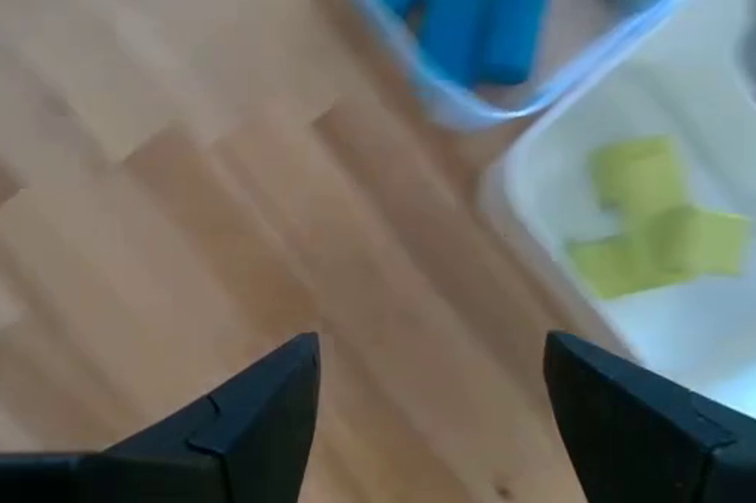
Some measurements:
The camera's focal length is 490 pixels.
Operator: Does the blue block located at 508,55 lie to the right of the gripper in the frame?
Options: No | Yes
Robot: Yes
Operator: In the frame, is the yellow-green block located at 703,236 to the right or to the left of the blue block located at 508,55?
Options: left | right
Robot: right
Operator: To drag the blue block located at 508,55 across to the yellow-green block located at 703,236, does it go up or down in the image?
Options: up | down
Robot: down
